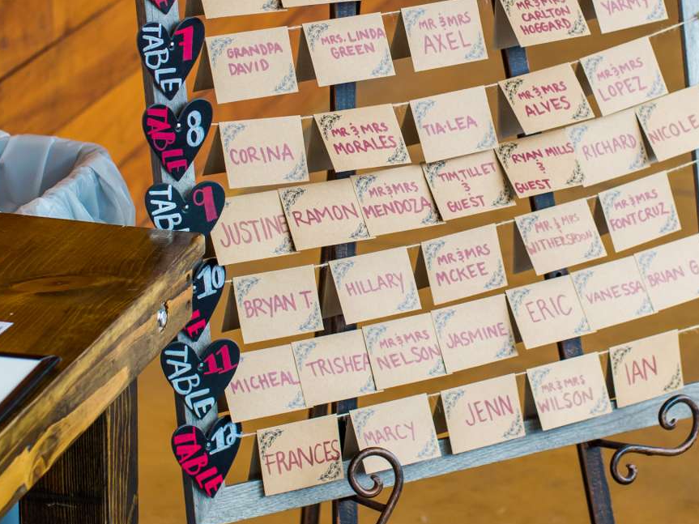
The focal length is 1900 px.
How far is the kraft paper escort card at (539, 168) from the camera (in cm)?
179.5
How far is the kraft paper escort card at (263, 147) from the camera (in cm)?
169.1
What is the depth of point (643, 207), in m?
1.85
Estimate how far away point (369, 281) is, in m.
1.74
